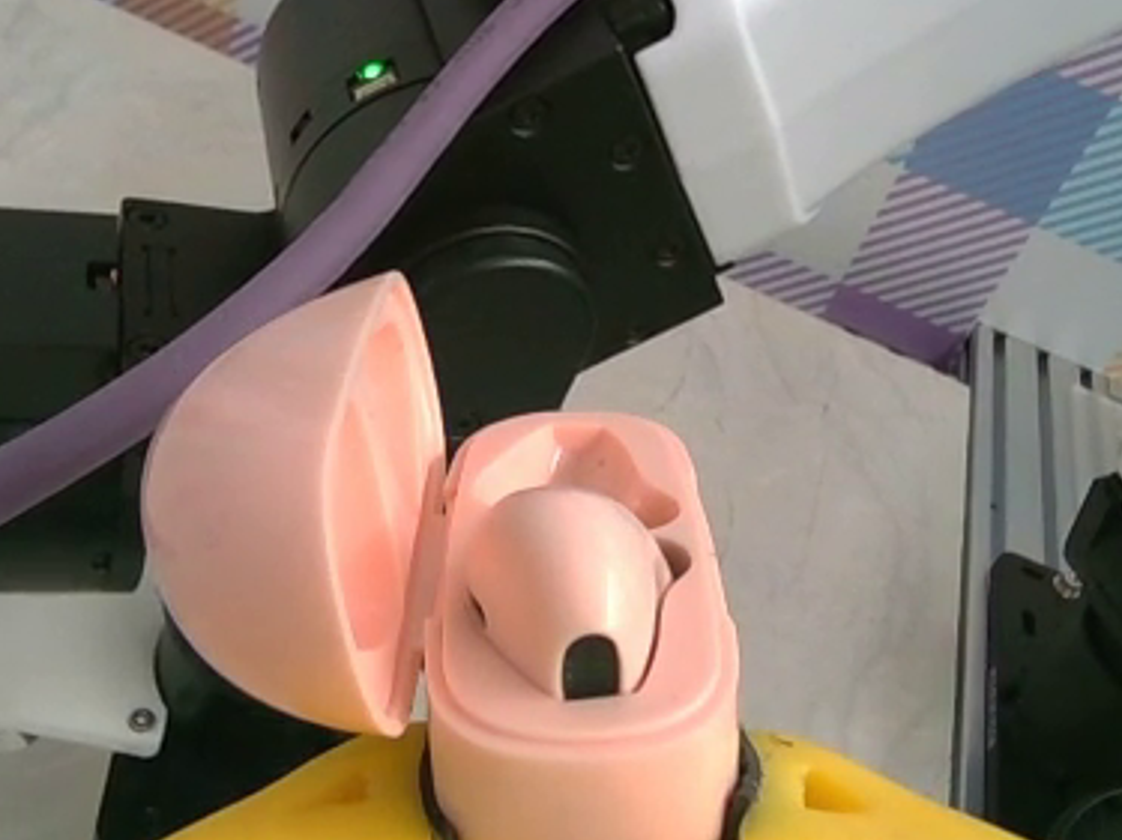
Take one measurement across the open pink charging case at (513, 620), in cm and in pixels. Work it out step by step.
True size ≈ 4.4 cm
Edges: (233, 346), (718, 821)
Size in the image = √((718 - 233)² + (821 - 346)²) = 679 px
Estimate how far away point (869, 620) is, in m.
0.521
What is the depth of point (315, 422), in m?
0.072
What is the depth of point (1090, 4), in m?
0.192
